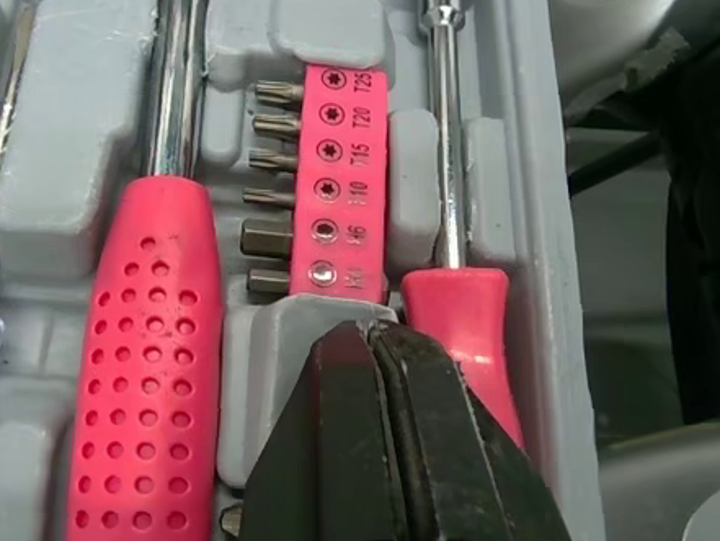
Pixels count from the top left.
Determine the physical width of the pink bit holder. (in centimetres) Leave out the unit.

1.6

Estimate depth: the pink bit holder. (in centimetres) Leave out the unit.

11.5

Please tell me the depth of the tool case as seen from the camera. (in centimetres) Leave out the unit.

10.5

